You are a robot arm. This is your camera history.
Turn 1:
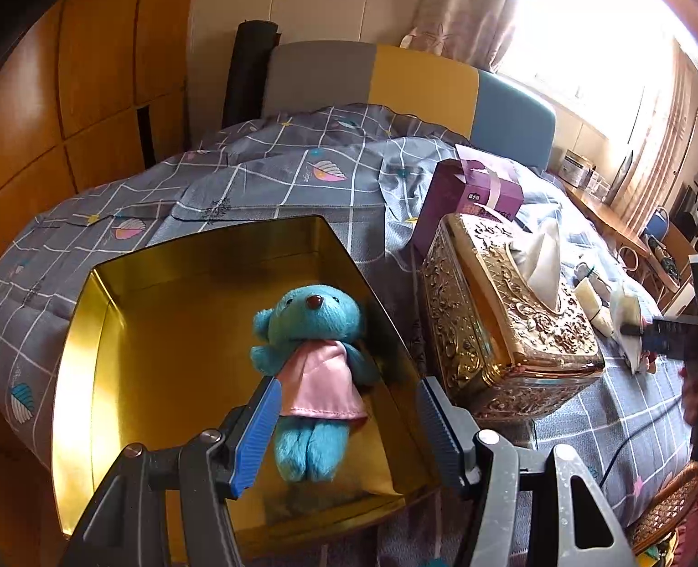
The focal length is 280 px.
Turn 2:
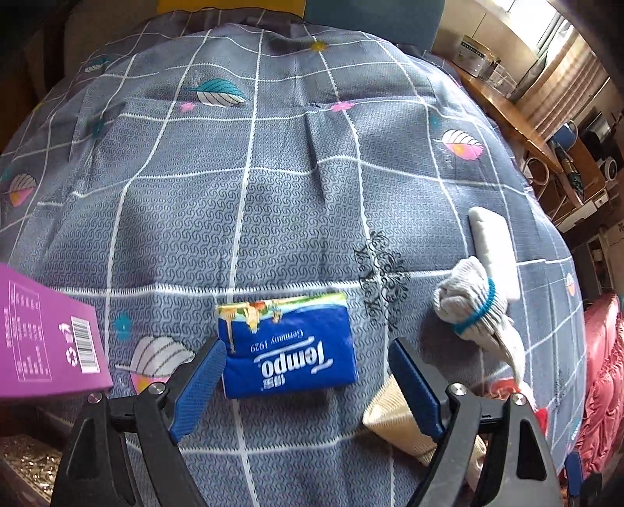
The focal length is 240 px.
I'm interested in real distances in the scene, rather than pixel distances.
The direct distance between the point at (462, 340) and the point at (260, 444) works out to 18 centimetres.
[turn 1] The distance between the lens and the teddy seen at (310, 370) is 17 centimetres.
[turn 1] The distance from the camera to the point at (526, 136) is 82 centimetres.
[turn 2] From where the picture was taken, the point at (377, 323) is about 16 centimetres away.
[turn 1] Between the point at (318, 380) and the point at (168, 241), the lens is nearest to the point at (318, 380).
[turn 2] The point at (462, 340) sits 17 centimetres from the camera.
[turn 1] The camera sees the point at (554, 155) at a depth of 107 centimetres.
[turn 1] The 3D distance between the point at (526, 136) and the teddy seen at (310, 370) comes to 115 centimetres.
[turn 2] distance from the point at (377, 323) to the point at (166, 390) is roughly 13 centimetres
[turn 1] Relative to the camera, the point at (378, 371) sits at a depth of 22 centimetres.
